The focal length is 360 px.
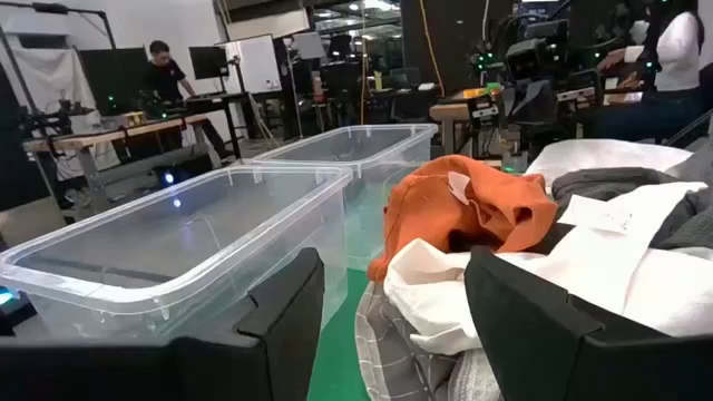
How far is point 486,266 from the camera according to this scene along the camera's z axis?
8.9 cm

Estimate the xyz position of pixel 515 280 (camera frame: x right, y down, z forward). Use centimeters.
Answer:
(3.5, 1.7, 8.0)

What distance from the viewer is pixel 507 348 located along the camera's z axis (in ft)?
0.262

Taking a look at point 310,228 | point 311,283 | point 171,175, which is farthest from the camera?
point 171,175

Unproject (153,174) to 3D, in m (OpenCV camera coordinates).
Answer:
(-2.034, -0.292, 3.527)

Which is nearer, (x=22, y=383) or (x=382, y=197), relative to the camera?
(x=22, y=383)

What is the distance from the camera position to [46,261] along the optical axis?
0.944 ft

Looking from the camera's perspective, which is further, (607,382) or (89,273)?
(89,273)

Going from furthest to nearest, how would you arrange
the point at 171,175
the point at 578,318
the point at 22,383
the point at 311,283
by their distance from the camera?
the point at 171,175, the point at 311,283, the point at 578,318, the point at 22,383

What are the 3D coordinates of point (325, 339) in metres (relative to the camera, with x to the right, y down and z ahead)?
(-0.032, 0.126, 0.335)

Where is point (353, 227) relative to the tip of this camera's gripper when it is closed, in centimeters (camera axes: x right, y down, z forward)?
(-1.7, 0.9, 32.4)

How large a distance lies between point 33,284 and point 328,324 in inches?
8.93

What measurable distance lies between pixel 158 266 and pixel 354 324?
0.213 m

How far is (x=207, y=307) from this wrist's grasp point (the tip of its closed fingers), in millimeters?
154

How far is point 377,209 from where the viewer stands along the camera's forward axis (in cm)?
45.1

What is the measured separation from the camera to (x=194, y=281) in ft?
0.648

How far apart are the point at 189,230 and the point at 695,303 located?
0.417 meters

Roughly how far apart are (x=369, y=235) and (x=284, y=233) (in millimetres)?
193

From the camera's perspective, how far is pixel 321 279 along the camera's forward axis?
98mm

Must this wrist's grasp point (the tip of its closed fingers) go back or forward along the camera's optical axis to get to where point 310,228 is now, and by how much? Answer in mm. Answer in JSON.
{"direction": "forward", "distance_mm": 202}

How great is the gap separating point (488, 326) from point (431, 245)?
6.87 inches

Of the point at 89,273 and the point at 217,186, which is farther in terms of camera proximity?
the point at 217,186

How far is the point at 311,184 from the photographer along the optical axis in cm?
39.1

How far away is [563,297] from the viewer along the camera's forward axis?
71 millimetres

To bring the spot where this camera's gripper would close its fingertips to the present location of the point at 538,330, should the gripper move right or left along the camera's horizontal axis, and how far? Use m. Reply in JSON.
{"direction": "right", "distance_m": 0.024}

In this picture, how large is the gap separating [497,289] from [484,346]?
0.019 meters

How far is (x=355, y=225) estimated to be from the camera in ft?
1.417
